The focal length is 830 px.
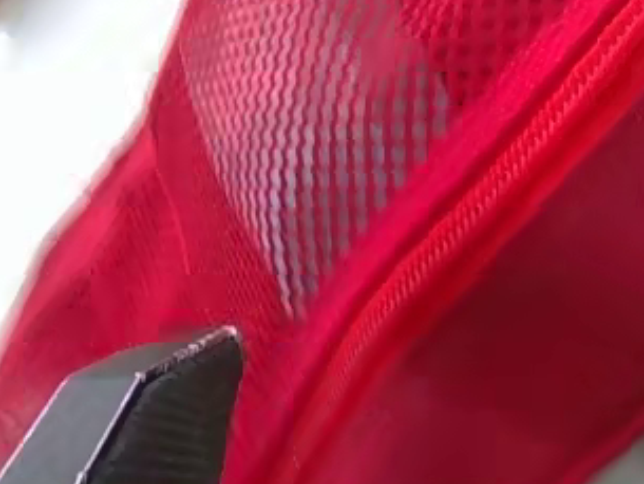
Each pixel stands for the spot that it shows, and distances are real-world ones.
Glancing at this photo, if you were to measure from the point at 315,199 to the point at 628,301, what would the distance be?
0.187 ft

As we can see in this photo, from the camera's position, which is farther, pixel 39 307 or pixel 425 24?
pixel 39 307

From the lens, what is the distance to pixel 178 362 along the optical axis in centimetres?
8.4

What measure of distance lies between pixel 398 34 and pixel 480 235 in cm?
4.5

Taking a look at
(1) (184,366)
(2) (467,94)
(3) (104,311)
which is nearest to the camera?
(1) (184,366)

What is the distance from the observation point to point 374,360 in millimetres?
111

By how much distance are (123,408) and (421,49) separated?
3.02 inches

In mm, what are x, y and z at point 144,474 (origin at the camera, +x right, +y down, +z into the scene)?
(-15, 20, 72)

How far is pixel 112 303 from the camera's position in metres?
0.210

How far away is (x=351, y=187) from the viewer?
13.2 centimetres

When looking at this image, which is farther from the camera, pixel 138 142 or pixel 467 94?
pixel 138 142

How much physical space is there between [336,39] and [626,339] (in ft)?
0.237

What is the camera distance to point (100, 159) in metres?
0.292

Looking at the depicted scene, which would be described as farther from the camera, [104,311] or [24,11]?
[24,11]

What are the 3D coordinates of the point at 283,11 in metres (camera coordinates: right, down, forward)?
(-0.006, -0.041, 0.155)

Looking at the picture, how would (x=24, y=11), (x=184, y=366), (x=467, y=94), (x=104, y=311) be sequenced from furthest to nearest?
(x=24, y=11)
(x=104, y=311)
(x=467, y=94)
(x=184, y=366)

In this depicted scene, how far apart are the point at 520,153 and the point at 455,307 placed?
0.021 meters

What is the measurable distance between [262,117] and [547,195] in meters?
0.066

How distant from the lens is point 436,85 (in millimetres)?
123

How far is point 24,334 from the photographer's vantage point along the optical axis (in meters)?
0.238

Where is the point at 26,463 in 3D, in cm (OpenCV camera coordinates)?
(-2.3, 1.8, 6.8)

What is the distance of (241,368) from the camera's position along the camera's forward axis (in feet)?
0.322

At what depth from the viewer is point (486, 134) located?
106mm
